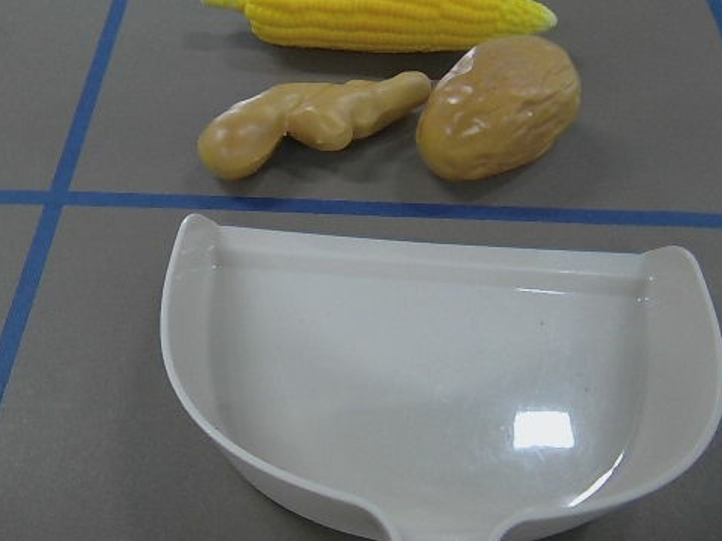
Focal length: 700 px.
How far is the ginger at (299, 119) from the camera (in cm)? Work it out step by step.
Real size: about 13.2 cm
Edges: (199, 148), (429, 83)
Apparent size = sqrt((429 - 199)^2 + (148 - 83)^2) = 239 px
Distance = focal length * real size / apparent size = 700 * 13.2 / 239 = 38.7 cm
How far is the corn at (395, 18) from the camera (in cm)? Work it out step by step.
Real size: about 18.1 cm
Edges: (247, 18), (555, 18)
Apparent size = 555 - 247 = 308 px
Distance = focal length * real size / apparent size = 700 * 18.1 / 308 = 41.1 cm
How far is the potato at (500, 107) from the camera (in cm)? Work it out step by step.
Real size: about 8.7 cm
Edges: (438, 174), (558, 47)
Apparent size = sqrt((558 - 438)^2 + (174 - 47)^2) = 175 px
Distance = focal length * real size / apparent size = 700 * 8.7 / 175 = 34.8 cm
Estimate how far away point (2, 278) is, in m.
0.349
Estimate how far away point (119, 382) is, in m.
0.318
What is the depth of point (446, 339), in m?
0.326
